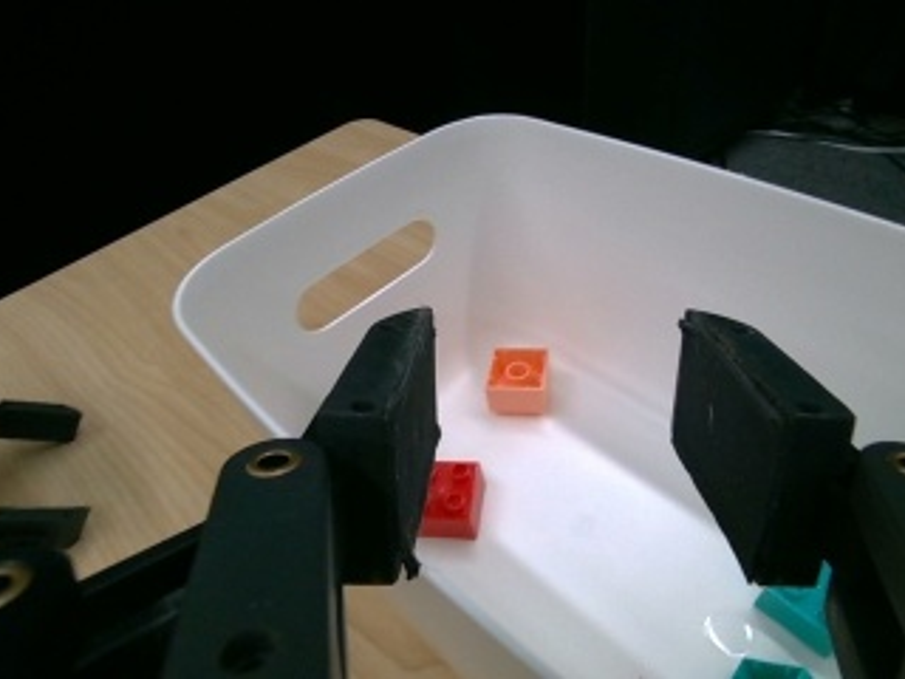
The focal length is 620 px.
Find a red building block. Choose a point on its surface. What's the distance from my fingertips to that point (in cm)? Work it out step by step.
Where the fingertips would meet: pixel (556, 375), depth ≈ 11.2 cm
Red building block: pixel (456, 476), depth ≈ 29.7 cm
Forward = object depth - fingertip depth = 29.7 - 11.2 = 18.5 cm
Right of the fingertips ≈ -3.3 cm
Down from the fingertips ≈ 6.0 cm
Straight-line distance = √(forward² + right² + down²) = √(18.5² + (-3.3)² + 6.0²) = 19.7 cm
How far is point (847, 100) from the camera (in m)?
1.852
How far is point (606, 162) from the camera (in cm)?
26.9
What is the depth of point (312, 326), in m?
0.427
